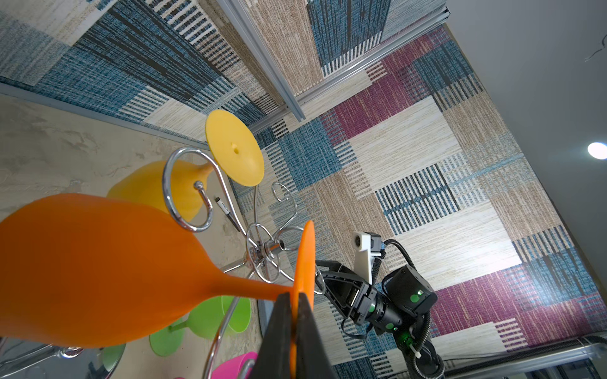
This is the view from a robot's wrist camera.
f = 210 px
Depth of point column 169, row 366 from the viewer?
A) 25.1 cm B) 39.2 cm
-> B
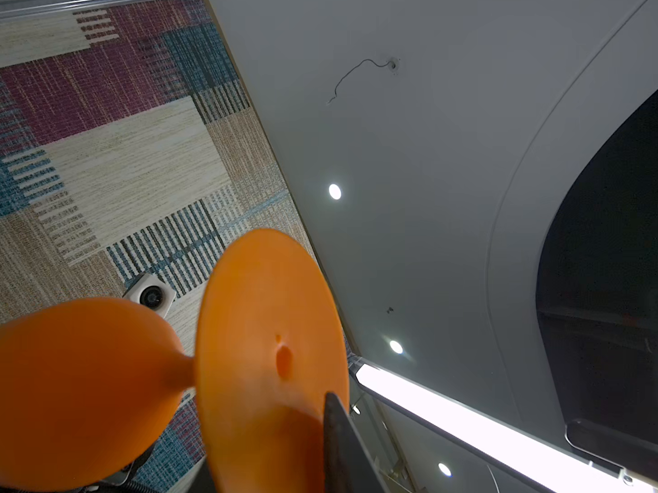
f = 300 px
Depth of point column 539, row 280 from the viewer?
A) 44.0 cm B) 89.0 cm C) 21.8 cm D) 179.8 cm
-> D
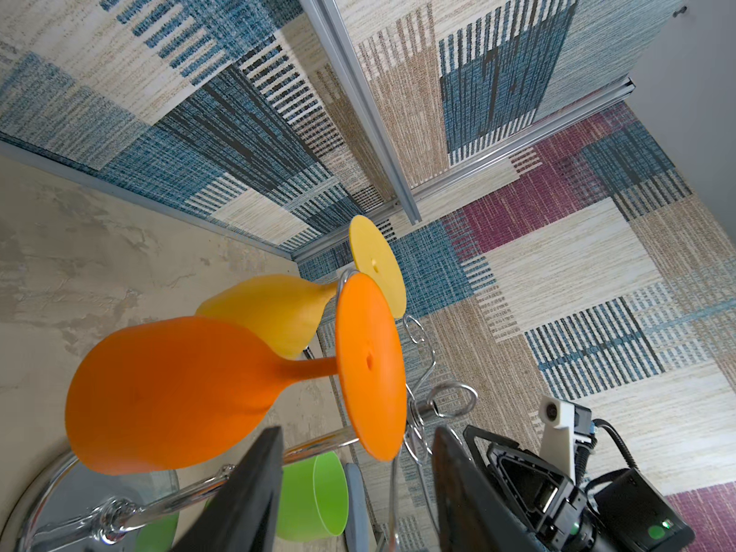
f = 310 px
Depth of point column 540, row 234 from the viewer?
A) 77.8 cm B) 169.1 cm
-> A
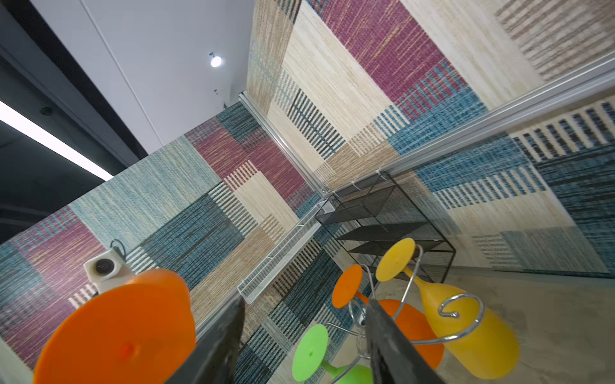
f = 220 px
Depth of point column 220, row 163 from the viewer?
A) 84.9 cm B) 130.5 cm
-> A
